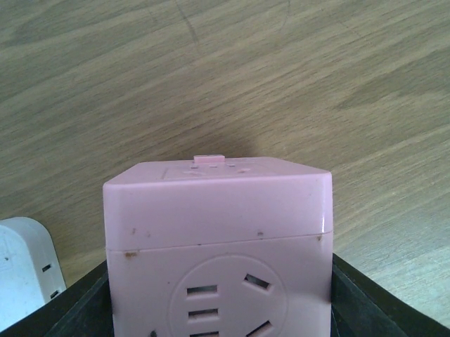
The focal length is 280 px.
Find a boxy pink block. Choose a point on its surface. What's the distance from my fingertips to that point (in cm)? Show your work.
Where the fingertips would meet: at (226, 270), depth: about 9.5 cm
Boxy pink block: at (219, 242), depth: about 7.1 cm
Ahead = object depth - fingertip depth = 7.1 - 9.5 = -2.4 cm
Right of the fingertips: about -0.2 cm
Down from the fingertips: about -1.6 cm
Straight-line distance = sqrt(ahead^2 + right^2 + down^2) = sqrt((-2.4)^2 + (-0.2)^2 + (-1.6)^2) = 2.9 cm
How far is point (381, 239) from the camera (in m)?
0.136
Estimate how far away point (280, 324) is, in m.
0.075
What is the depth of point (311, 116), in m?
0.132
